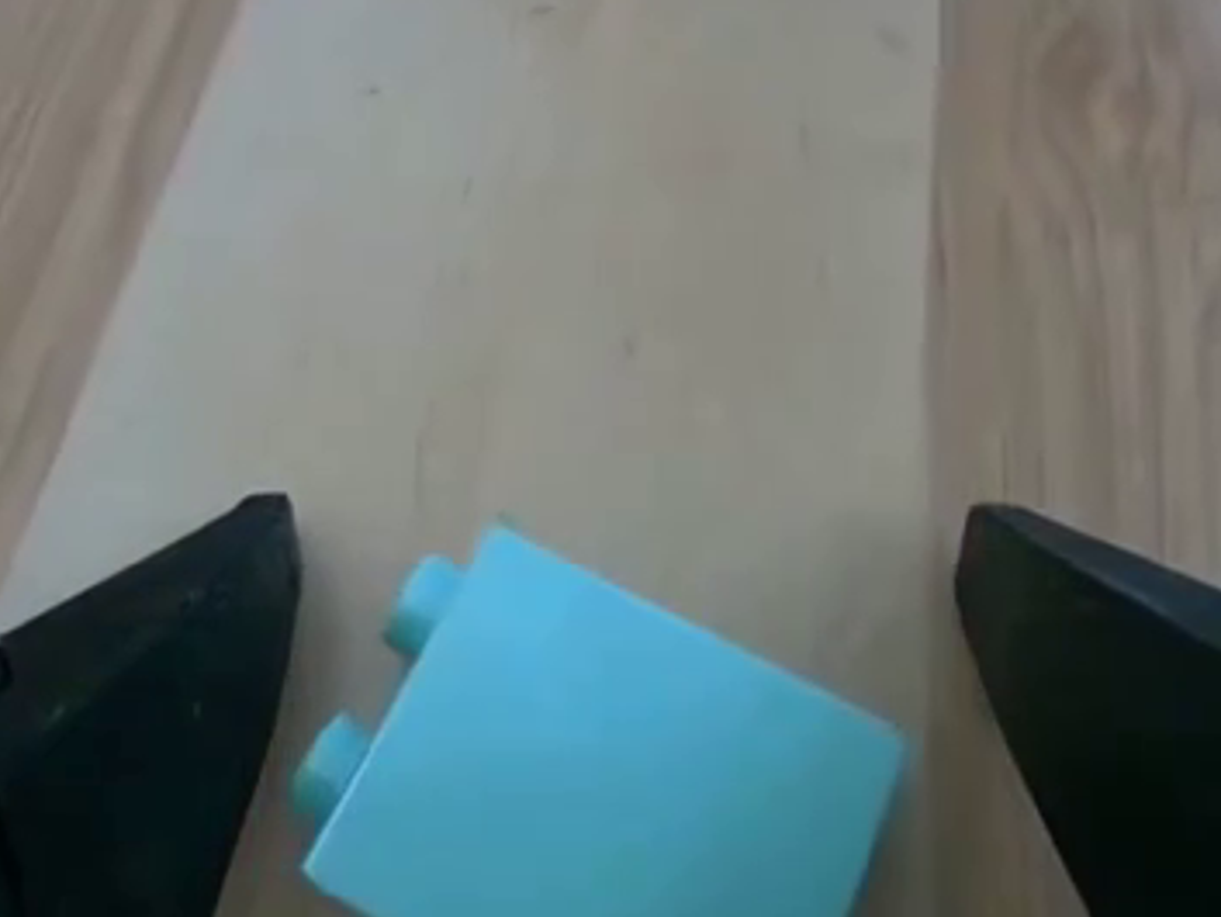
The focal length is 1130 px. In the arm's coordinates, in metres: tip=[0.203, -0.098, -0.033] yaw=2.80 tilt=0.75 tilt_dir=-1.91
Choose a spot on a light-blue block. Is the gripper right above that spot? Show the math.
Light-blue block: at (700, 835)
Spot straight below the gripper: (646, 562)
Gap right in the image ≈ 0.001 m
Gap up in the image ≈ -0.025 m
Image right, in the arm's axes = (cos(yaw), sin(yaw)) = (cos(2.80), sin(2.80)) = (-0.942, 0.335)
Image up, in the arm's axes = (-sin(yaw), cos(yaw)) = (-0.335, -0.942)
Move = gap right · image right + gap up · image up = 0.001 · (-0.942, 0.335) + (-0.025) · (-0.335, -0.942) = (0.007, 0.024) m
Goal = tip + move = (0.203, -0.098) + (0.007, 0.024) = (0.210, -0.074) m
Length of the move = √(0.007² + 0.024²) = 0.025 m
Lined up (within 0.02 m)? 0.025 ≥ 0.02, so no
